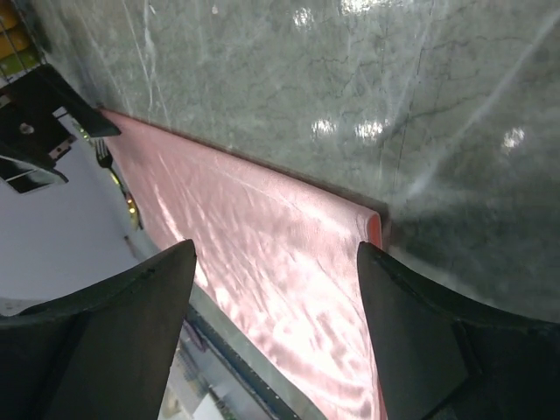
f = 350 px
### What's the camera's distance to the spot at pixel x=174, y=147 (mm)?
Estimated at 302 millimeters.

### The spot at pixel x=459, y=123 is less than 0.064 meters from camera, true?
No

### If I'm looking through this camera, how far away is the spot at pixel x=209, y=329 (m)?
Close to 0.616 meters.

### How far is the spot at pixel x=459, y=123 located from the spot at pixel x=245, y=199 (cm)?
About 16.0 centimeters apart.

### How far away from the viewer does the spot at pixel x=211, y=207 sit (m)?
The camera is 0.302 meters from the spot at pixel x=211, y=207.

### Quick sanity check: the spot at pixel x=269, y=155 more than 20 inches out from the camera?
No

